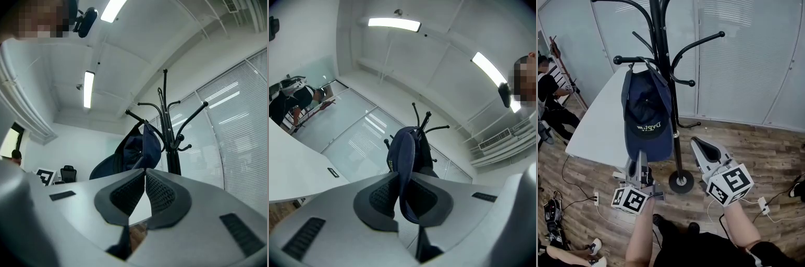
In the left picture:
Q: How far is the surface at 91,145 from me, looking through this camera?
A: 2656 millimeters
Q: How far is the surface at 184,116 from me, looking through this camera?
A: 1071 millimeters
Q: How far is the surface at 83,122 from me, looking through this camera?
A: 2760 millimeters
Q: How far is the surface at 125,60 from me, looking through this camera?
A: 1313 millimeters
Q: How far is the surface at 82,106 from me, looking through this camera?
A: 2666 millimeters
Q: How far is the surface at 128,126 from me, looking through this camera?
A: 3152 millimeters
